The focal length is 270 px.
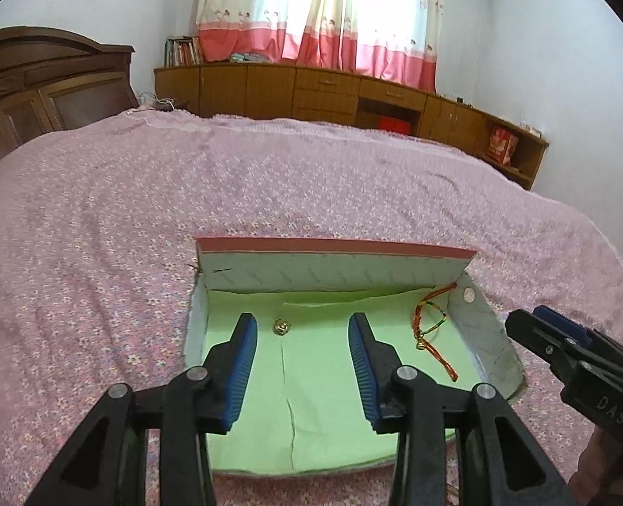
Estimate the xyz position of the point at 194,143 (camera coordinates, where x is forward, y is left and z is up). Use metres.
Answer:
(0.561, 0.273, 0.258)

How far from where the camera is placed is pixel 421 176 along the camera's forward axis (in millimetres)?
529

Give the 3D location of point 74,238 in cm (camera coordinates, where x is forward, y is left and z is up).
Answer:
(27.3, 33.2, 2.1)

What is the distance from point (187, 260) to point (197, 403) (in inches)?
9.76

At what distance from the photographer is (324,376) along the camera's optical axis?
20.4 centimetres

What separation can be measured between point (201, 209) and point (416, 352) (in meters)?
0.32

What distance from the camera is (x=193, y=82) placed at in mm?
1636

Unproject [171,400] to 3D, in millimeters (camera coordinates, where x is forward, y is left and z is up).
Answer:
(59, 38, -40)

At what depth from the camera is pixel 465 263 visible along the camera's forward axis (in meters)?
0.25

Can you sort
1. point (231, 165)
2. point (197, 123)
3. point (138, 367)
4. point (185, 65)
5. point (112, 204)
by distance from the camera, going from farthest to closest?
point (185, 65) > point (197, 123) > point (231, 165) > point (112, 204) > point (138, 367)

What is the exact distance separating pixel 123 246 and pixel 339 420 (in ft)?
1.00

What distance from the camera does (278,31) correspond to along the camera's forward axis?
1690 millimetres

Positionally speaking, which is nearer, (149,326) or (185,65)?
(149,326)

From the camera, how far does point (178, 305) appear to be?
0.23 meters

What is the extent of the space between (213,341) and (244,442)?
0.297ft

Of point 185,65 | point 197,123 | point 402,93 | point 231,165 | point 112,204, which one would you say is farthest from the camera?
point 402,93

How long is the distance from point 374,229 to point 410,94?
2.11 meters

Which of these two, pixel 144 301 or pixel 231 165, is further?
pixel 231 165

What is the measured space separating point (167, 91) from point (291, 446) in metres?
2.31

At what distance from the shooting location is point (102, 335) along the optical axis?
0.596ft

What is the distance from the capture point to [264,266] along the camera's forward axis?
0.21m

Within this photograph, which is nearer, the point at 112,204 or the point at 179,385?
the point at 179,385

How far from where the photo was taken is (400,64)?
193.4 centimetres
